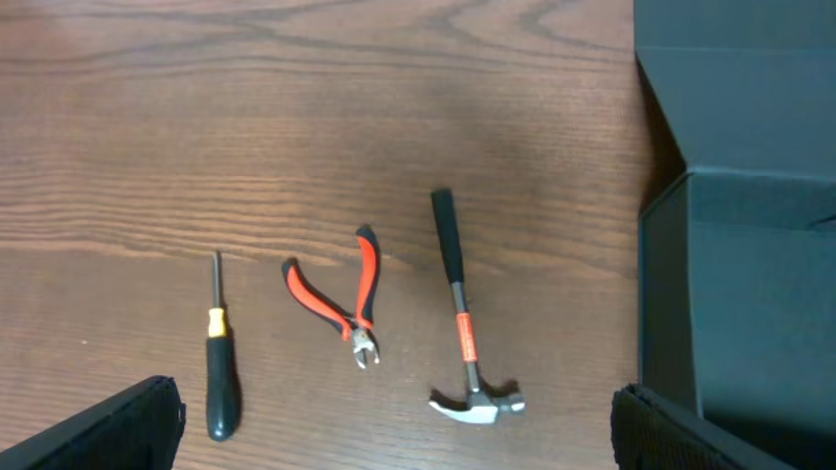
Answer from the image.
The hammer @ (476, 411) lies ahead of the gripper tips, along the gripper axis, by sixteen centimetres.
Viewed through the wrist-mounted camera, the hammer @ (476, 411) is displaced vertically from the gripper's boresight by seventeen centimetres down.
The gap between the jaw tips and the screwdriver @ (223, 384) is about twenty-nine centimetres.
To be level with the pliers @ (355, 325), the gripper must still advance twenty-two centimetres.
The pliers @ (355, 325) are positioned to the gripper's left.
